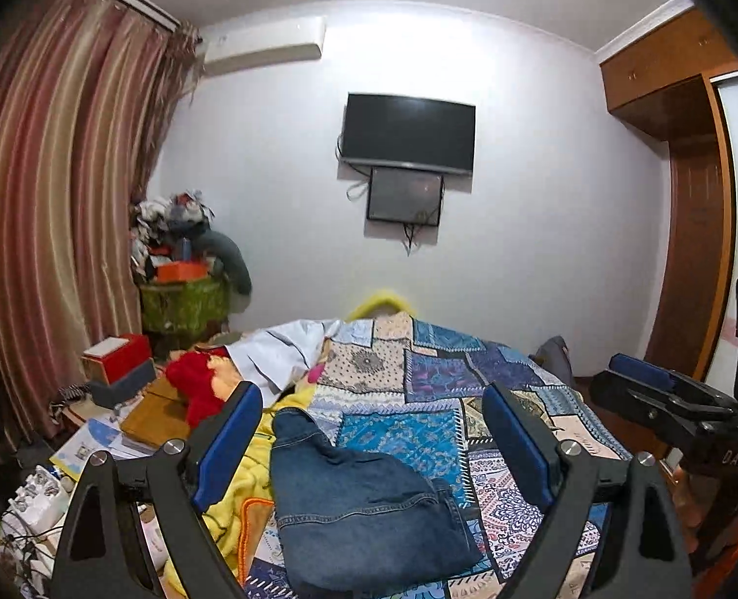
**Question:** Tell me if the green basket seen at x=185, y=302 is nearer to the camera than 3000 mm.
**Answer:** yes

**Question:** How far away does the white garment seen at x=278, y=351 sit from the point where this was shot? No need to be exact.
**Answer:** 842 mm

**Question:** Is the red plush toy seen at x=199, y=385 more in the foreground than the patchwork bedspread seen at x=419, y=375?
**Answer:** yes

**Question:** What's the distance from my viewpoint to the yellow blanket seen at x=238, y=507? No need to be exact.
**Answer:** 322 mm

